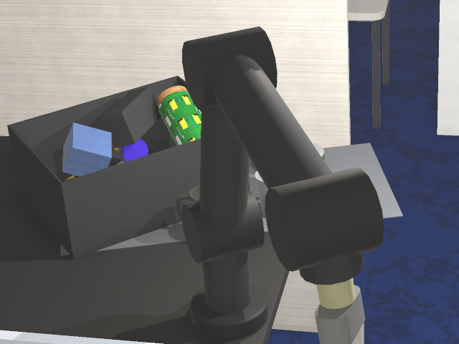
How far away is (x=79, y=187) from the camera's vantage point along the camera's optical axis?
2.217 metres

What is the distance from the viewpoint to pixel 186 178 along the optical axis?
7.651 ft

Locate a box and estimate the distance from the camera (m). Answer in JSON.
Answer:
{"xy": [86, 150], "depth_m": 2.285}

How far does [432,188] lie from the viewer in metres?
3.940

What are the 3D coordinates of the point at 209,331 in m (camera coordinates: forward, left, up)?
(2.024, 0.036, -0.277)

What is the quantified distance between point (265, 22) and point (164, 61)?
0.291 meters

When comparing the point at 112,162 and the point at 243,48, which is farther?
the point at 112,162

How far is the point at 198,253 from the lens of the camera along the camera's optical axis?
6.408ft

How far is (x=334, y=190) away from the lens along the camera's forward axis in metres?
1.392

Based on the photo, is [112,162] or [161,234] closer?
[161,234]

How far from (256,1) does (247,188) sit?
3.387ft

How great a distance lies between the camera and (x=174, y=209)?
2.350 m

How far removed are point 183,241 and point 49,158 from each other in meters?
0.393

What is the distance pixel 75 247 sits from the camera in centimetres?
226.8

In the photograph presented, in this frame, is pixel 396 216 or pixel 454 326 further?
pixel 454 326

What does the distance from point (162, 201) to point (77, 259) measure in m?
0.206

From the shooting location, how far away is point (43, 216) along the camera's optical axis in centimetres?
238.6

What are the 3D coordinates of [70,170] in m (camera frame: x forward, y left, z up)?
(2.313, 0.315, 0.002)
